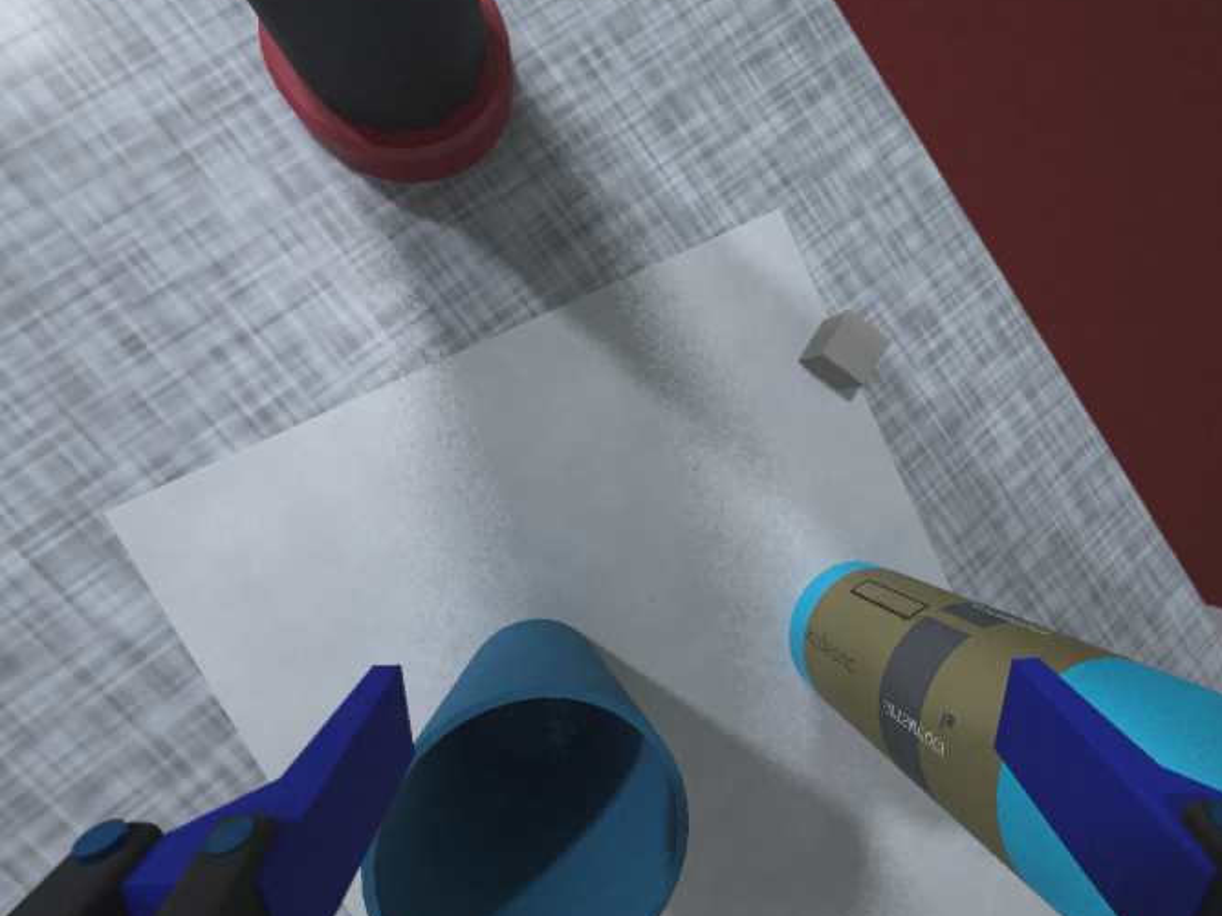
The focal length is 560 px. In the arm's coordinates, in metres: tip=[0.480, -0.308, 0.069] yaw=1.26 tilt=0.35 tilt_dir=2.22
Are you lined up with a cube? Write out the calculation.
Cube: pixel (843, 350)
Spot straight below the gripper: (604, 546)
Gap right in the picture ≈ 0.104 m
Gap up in the picture ≈ 0.087 m
Picture right, in the arm's axes = (cos(yaw), sin(yaw)) = (cos(1.26), sin(1.26)) = (0.306, 0.952)
Picture up, in the arm's axes = (-sin(yaw), cos(yaw)) = (-0.952, 0.306)
Move = gap right × picture right + gap up × picture up = 0.104 × (0.306, 0.952) + 0.087 × (-0.952, 0.306) = (-0.051, 0.126) m
Target = tip + move = (0.480, -0.308) + (-0.051, 0.126) = (0.429, -0.182) m
Distance to move = √((-0.051)² + 0.126²) = 0.136 m
Lined up (within 0.02 m)? 0.136 ≥ 0.02, so no
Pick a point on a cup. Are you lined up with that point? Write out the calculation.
Cup: pixel (532, 801)
Spot straight below the gripper: (604, 546)
Gap right in the picture ≈ -0.032 m
Gap up in the picture ≈ -0.090 m
Picture right, in the arm's axes = (cos(yaw), sin(yaw)) = (cos(1.26), sin(1.26)) = (0.306, 0.952)
Picture up, in the arm's axes = (-sin(yaw), cos(yaw)) = (-0.952, 0.306)
Move = gap right × picture right + gap up × picture up = -0.032 × (0.306, 0.952) + (-0.090) × (-0.952, 0.306) = (0.076, -0.058) m
Target = tip + move = (0.480, -0.308) + (0.076, -0.058) = (0.556, -0.366) m
Distance to move = √(0.076² + (-0.058)²) = 0.096 m
Lined up (within 0.02 m)? 0.096 ≥ 0.02, so no
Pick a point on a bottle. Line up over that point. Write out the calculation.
Bottle: pixel (949, 698)
Spot straight below the gripper: (604, 546)
Gap right in the picture ≈ 0.093 m
Gap up in the picture ≈ -0.031 m
Picture right, in the arm's axes = (cos(yaw), sin(yaw)) = (cos(1.26), sin(1.26)) = (0.306, 0.952)
Picture up, in the arm's axes = (-sin(yaw), cos(yaw)) = (-0.952, 0.306)
Move = gap right × picture right + gap up × picture up = 0.093 × (0.306, 0.952) + (-0.031) × (-0.952, 0.306) = (0.058, 0.079) m
Target = tip + move = (0.480, -0.308) + (0.058, 0.079) = (0.538, -0.229) m
Distance to move = √(0.058² + 0.079²) = 0.098 m
Already lined up (within 0.02 m)? 0.098 ≥ 0.02, so no
